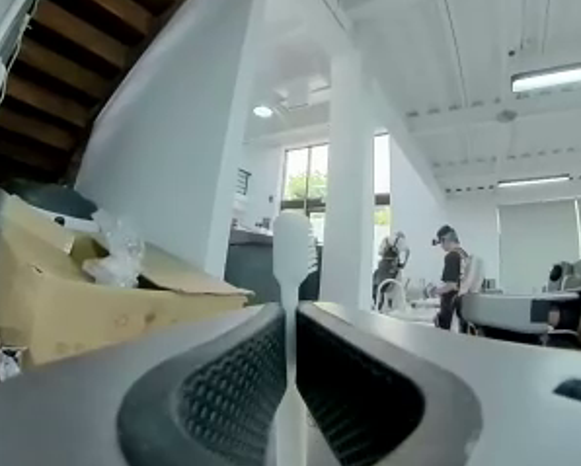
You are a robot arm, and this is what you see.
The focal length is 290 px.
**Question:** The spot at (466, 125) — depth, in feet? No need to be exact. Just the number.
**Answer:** 9

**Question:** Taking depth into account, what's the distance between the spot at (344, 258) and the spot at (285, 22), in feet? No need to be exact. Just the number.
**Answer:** 6

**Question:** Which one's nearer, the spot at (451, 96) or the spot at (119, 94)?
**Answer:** spot at (119, 94)

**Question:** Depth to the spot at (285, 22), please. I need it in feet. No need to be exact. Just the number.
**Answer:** 6

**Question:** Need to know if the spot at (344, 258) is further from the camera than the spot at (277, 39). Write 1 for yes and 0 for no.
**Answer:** 0

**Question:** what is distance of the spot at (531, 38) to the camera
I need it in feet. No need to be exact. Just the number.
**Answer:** 5

